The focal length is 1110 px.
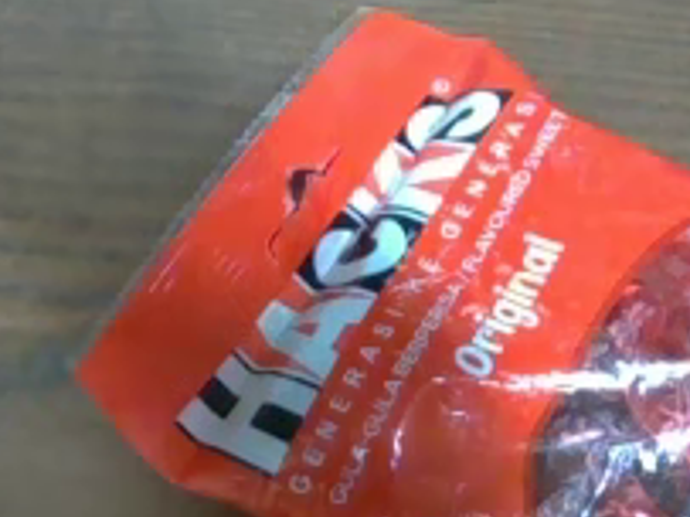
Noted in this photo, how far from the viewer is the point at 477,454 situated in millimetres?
178

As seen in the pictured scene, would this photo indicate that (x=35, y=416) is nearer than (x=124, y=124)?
Yes

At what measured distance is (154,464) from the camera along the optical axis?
181 mm

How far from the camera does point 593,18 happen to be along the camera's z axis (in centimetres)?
26.1

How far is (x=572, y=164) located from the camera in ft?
0.666

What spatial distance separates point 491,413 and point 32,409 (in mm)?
83

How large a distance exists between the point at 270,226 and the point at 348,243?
0.048ft

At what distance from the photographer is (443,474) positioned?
17.8 cm

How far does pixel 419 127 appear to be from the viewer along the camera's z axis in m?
0.215

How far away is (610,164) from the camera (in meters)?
0.203

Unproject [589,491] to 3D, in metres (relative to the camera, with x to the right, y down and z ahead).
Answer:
(0.039, 0.038, 0.179)

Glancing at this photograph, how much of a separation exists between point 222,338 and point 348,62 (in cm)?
6.8

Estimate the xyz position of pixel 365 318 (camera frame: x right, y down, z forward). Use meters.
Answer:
(0.003, 0.010, 0.189)

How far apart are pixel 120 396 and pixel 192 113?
0.237ft

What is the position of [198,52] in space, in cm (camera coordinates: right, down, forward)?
(-3.2, -4.3, 24.0)

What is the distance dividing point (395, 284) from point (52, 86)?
0.089 meters

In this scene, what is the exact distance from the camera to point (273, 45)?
0.801 ft

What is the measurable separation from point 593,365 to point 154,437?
0.239 feet

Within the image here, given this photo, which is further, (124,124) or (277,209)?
(124,124)

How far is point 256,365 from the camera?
187mm
